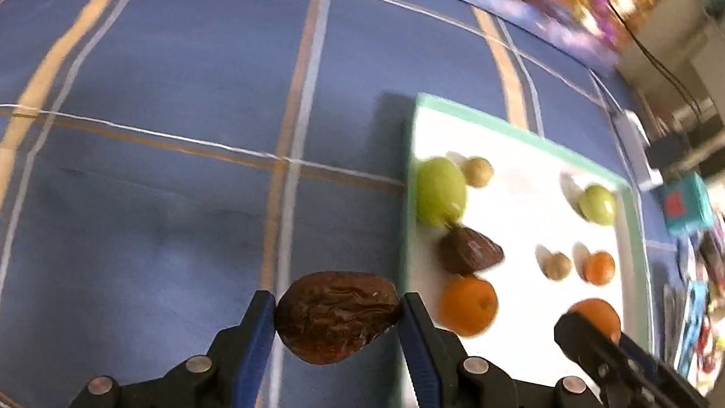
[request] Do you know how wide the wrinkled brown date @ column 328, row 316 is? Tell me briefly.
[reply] The true width of the wrinkled brown date @ column 328, row 316 is 41 mm.
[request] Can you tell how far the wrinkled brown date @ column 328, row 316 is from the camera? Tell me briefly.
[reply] The z-distance from the camera to the wrinkled brown date @ column 328, row 316 is 105 mm.
